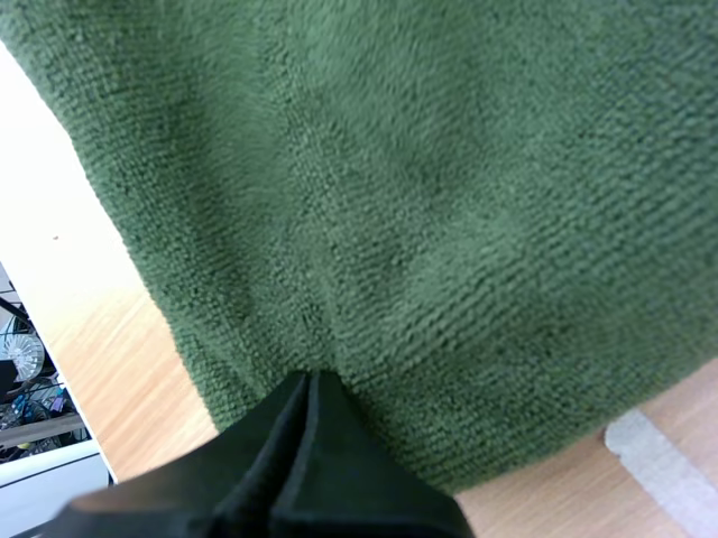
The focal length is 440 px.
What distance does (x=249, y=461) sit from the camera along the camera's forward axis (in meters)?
0.07

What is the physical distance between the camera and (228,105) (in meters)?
0.12

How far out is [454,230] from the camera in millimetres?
95

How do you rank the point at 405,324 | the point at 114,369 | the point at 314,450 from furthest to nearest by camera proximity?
the point at 114,369
the point at 405,324
the point at 314,450

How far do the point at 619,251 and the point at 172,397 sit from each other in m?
0.14

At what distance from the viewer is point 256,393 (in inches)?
4.48

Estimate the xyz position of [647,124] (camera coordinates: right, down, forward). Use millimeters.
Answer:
(51, -27, 78)

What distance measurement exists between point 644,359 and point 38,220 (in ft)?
0.74

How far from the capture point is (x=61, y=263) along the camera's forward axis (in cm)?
18.0

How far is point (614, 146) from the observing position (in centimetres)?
8.0

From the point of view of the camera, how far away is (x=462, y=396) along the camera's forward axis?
0.09 m

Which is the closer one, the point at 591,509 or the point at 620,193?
the point at 620,193

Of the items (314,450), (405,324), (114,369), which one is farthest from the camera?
(114,369)

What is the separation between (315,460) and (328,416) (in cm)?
1.7

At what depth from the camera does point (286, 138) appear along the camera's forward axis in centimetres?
11.5

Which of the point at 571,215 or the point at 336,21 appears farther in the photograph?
the point at 336,21

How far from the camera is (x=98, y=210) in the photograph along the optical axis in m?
0.17

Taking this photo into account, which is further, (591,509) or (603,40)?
(591,509)

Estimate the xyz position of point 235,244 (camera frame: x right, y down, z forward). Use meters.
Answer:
(-0.035, -0.008, 0.117)

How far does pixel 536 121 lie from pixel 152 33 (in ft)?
0.35

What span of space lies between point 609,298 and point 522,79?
0.160ft

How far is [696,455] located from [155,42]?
172mm

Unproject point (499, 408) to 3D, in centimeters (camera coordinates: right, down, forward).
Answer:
(2.7, 2.7, 8.7)
